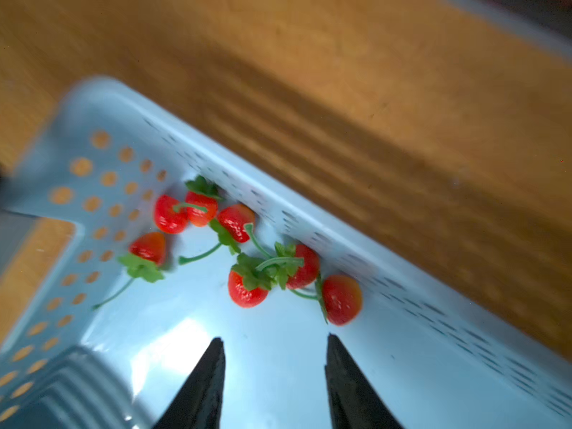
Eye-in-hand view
lateral move to align with the strawberry located at column 203, row 191 = left by 4 cm
gripper-frame up/down to the strawberry located at column 203, row 191 = up by 3 cm
fingers to the strawberry located at column 203, row 191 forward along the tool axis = 8 cm
